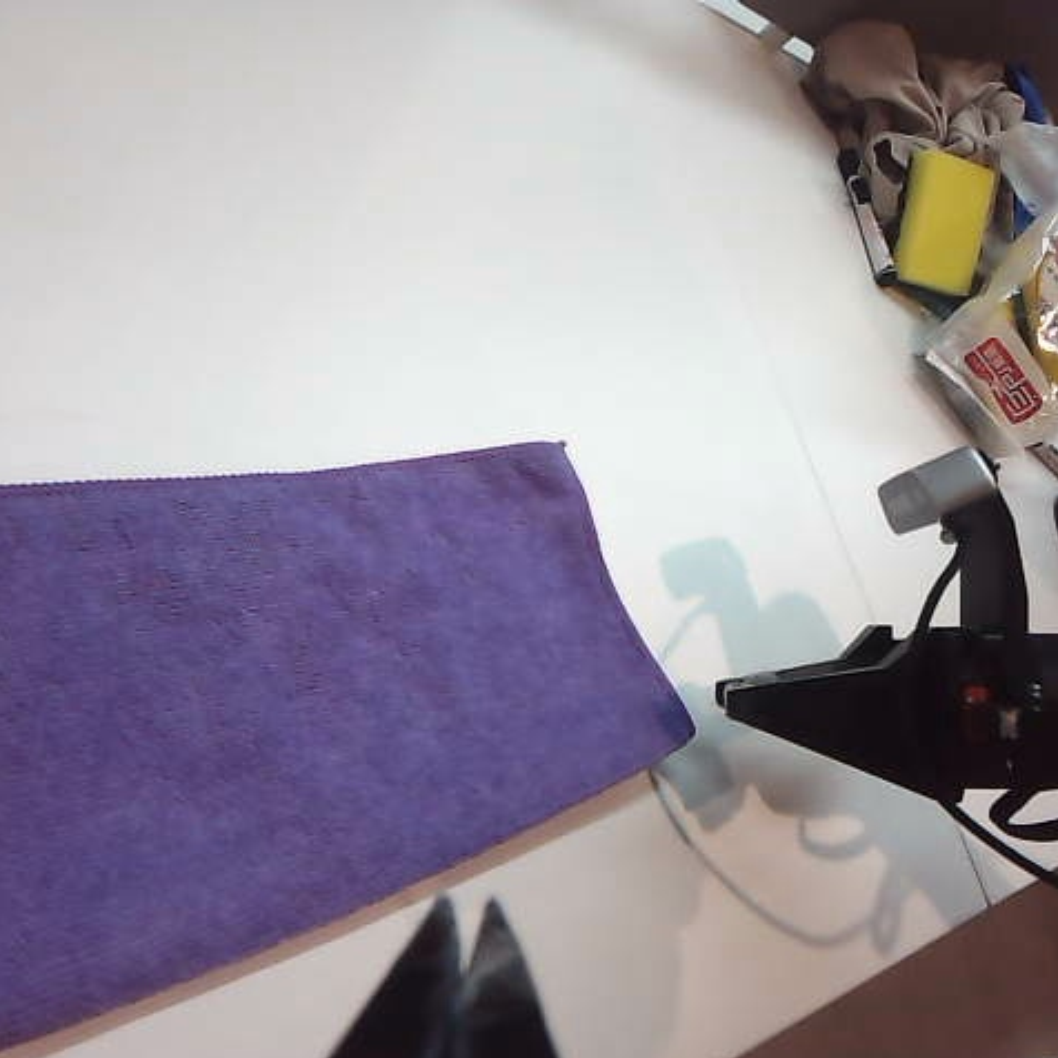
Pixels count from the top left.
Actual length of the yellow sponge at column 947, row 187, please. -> 4.1 inches
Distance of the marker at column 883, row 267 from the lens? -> 32.7 inches
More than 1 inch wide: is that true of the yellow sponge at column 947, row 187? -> Yep
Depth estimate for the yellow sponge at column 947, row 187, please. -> 32.4 inches
